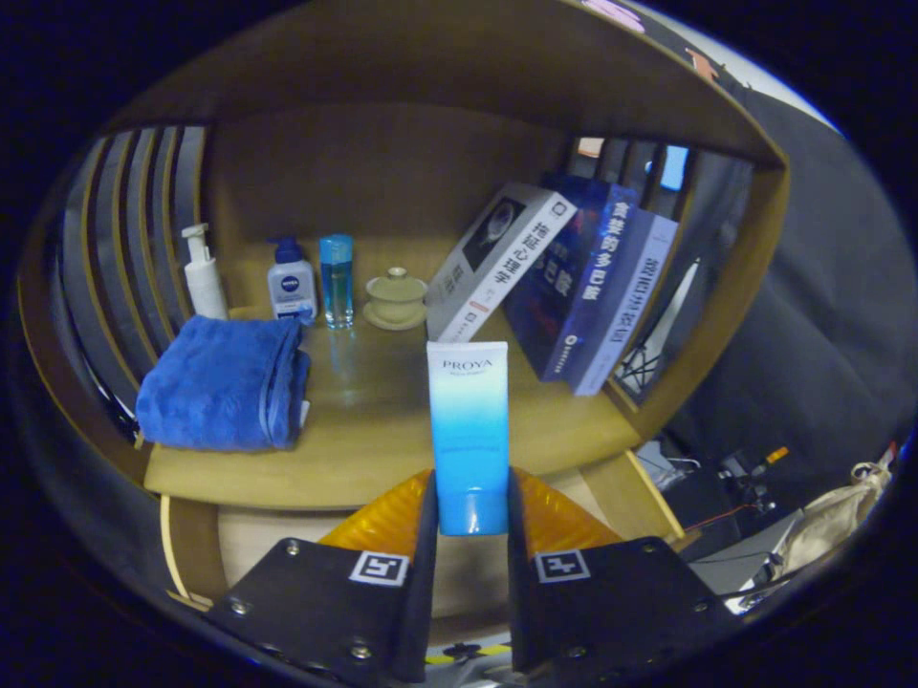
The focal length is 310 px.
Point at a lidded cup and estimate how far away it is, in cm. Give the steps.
Location: (396, 298)
Edge pixels: (367, 299), (425, 299)
Apparent size = 425 − 367 = 58 px
Actual size ≈ 7.2 cm
Depth = focal length × actual size ÷ apparent size = 310 × 7.2 ÷ 58 = 38.5 cm
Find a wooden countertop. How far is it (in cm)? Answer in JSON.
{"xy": [373, 430], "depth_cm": 27.1}
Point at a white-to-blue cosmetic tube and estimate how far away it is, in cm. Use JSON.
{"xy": [469, 430], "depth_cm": 13.5}
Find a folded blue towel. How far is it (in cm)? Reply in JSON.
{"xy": [225, 382], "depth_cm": 20.1}
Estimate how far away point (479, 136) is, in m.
0.322
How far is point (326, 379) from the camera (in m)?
0.311
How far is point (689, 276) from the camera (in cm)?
85.0
